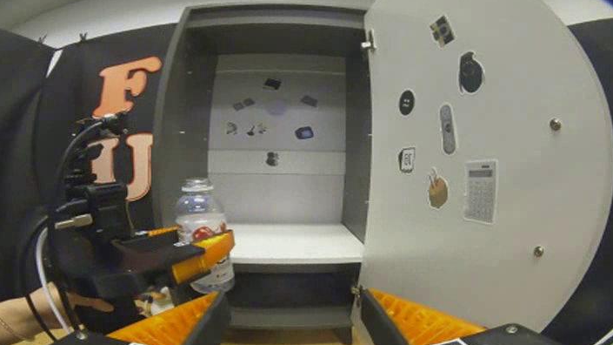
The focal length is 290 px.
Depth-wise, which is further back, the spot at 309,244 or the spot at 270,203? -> The spot at 270,203.
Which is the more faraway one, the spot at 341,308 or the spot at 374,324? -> The spot at 341,308.
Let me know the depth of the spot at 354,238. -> Approximately 25.8in.
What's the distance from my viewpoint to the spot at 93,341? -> Approximately 2.3in.
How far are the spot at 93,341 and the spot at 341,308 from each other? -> Approximately 25.9in.
